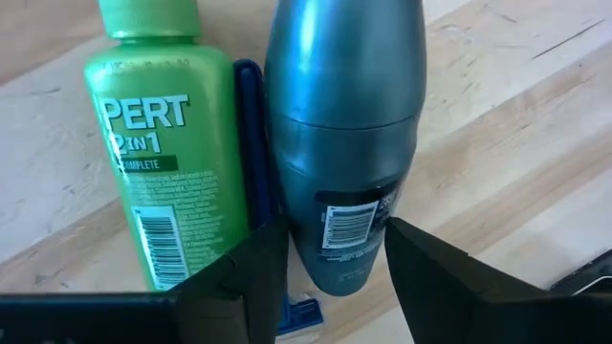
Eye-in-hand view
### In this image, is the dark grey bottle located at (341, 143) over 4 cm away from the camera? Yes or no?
Yes

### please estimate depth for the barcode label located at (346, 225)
~9.7 cm

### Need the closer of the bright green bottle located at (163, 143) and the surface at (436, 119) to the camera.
The bright green bottle located at (163, 143)

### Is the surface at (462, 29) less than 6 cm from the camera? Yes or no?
No

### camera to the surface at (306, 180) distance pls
~8.9 cm

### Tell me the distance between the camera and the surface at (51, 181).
~9.8 cm

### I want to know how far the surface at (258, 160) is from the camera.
~10.0 cm

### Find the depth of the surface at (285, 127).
~8.4 cm

